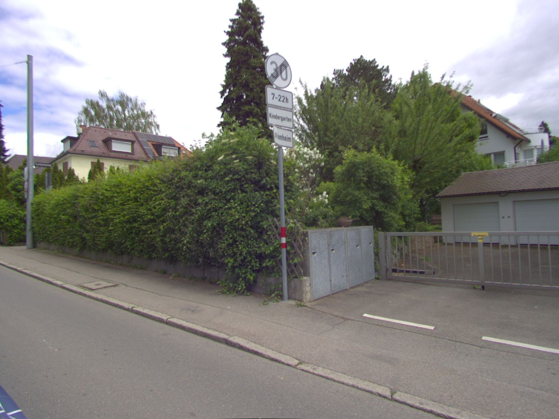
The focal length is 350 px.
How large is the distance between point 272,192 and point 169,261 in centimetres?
329

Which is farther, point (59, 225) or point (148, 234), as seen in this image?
point (59, 225)

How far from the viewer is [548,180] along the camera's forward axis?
16.1 metres

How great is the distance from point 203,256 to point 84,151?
33469 mm

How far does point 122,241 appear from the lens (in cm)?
952

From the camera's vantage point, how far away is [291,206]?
7.33 meters

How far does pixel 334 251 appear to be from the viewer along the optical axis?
669cm

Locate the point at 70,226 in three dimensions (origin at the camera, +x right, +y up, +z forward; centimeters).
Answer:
(-760, -60, 1233)

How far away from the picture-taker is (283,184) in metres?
6.94

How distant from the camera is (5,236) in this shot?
62.0 feet

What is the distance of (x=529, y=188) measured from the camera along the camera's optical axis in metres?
16.0

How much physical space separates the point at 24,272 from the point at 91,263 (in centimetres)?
179

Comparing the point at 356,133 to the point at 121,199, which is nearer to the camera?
the point at 121,199

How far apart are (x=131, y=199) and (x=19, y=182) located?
584 inches

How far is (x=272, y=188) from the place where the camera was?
704 cm

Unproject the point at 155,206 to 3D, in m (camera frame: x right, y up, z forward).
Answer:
(-2.99, 0.07, 8.27)

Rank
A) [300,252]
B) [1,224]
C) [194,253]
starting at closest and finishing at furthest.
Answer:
[300,252] → [194,253] → [1,224]

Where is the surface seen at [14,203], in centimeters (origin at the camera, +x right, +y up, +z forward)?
(-1522, 31, 1931)

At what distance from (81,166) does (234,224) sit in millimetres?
33373

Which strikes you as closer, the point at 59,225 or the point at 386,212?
the point at 386,212

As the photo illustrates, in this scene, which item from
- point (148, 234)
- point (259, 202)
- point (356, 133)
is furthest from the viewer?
point (356, 133)

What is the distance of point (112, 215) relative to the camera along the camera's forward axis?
32.5 ft

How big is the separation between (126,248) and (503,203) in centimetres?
1668
